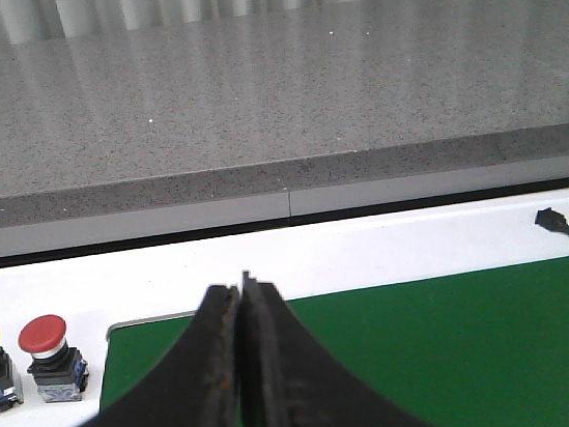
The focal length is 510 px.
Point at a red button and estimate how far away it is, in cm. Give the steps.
Position in the image: (49, 345)
Endpoints: (19, 341), (65, 328)
Size in pixels = sqrt((65 - 19)^2 + (341 - 328)^2) = 48 px
Real size ≈ 3.8 cm
Depth = focal length * real size / size in pixels = 510 * 3.8 / 48 = 40.4 cm
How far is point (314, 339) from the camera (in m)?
0.089
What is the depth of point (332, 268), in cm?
55.2
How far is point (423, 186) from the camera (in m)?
0.613
